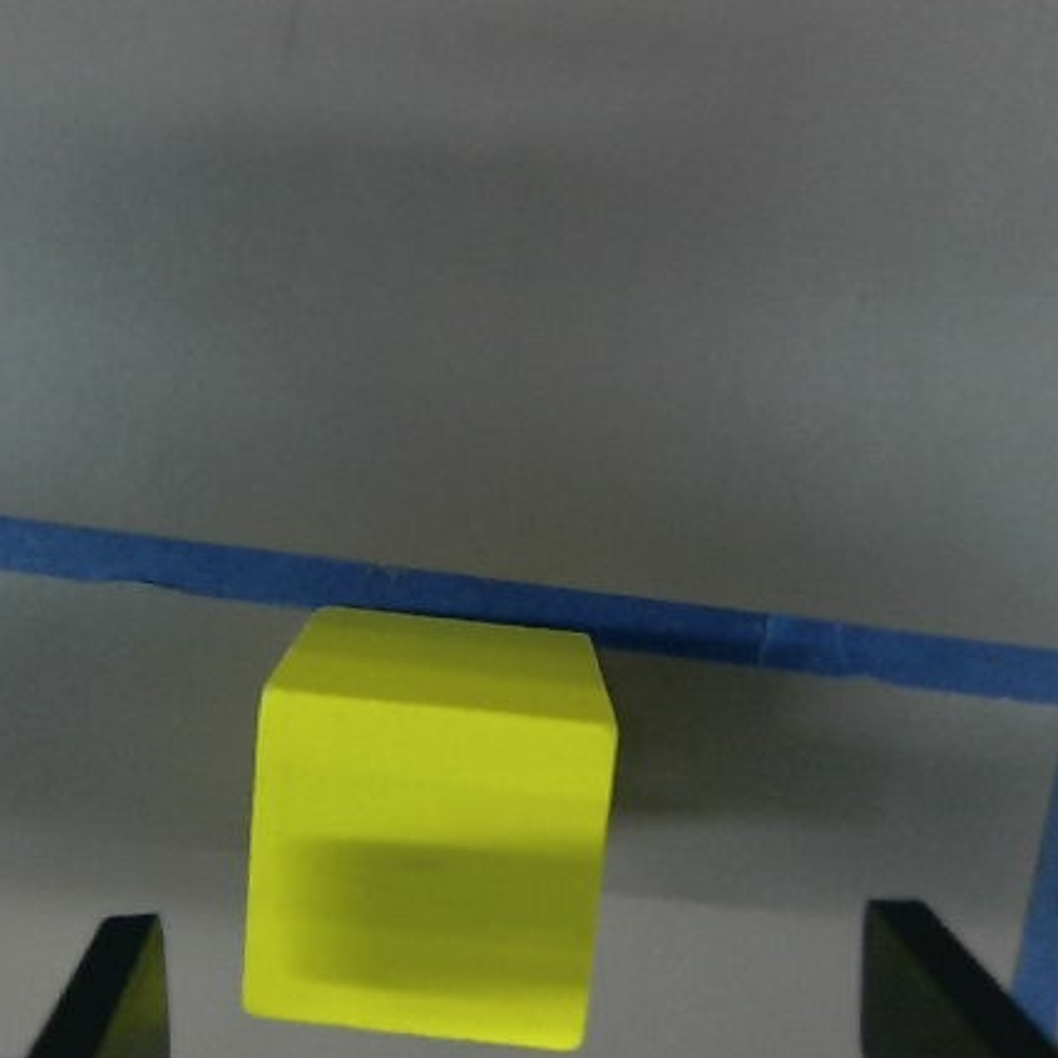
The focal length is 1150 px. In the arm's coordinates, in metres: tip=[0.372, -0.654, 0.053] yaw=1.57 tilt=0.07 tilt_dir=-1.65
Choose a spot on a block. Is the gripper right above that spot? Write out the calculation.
Block: at (436, 752)
Where the gripper would land: (506, 932)
Gap right in the picture: about -0.010 m
Gap up in the picture: about 0.026 m
Picture right, in the arm's axes = (cos(yaw), sin(yaw)) = (cos(1.57), sin(1.57)) = (0.001, 1.000)
Picture up, in the arm's axes = (-sin(yaw), cos(yaw)) = (-1.000, 0.001)
Move = gap right * picture right + gap up * picture up = -0.010 * (0.001, 1.000) + 0.026 * (-1.000, 0.001) = (-0.026, -0.010) m
Goal = tip + move = (0.372, -0.654) + (-0.026, -0.010) = (0.346, -0.664) m
Distance to move = sqrt((-0.026)^2 + (-0.010)^2) = 0.028 m
Lined up (within 0.02 m)? 0.028 >= 0.02, so no
